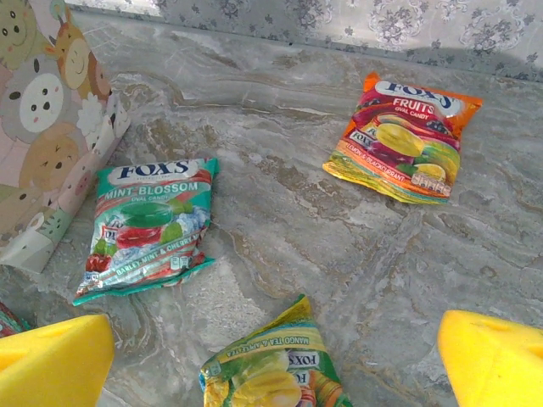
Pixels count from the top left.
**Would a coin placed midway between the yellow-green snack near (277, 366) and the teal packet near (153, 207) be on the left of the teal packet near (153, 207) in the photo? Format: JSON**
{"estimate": "no"}

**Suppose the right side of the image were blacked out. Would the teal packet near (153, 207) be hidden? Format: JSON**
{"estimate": "no"}

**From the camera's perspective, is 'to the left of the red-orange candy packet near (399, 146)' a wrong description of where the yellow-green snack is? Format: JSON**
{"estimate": "no"}

